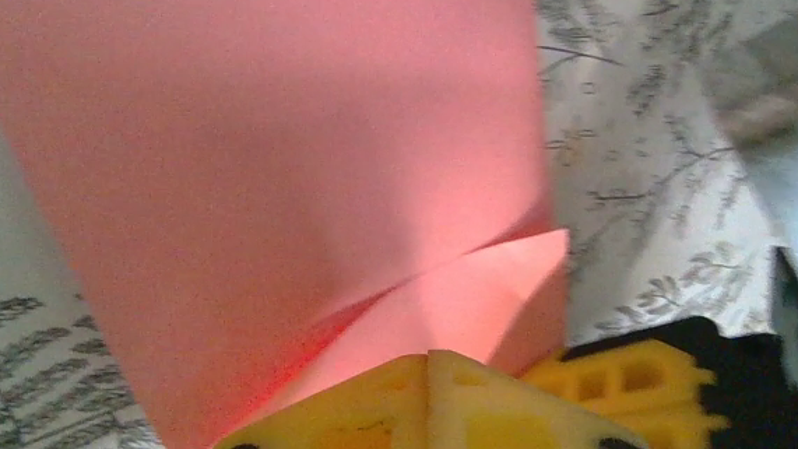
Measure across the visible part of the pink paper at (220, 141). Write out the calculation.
True size ≈ 10.3 cm
Edge pixels: (18, 157), (538, 117)
Apparent size = √((538 - 18)² + (157 - 117)²) = 522 px
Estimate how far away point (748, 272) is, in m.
0.23
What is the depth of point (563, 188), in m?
0.14
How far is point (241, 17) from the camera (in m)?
0.09
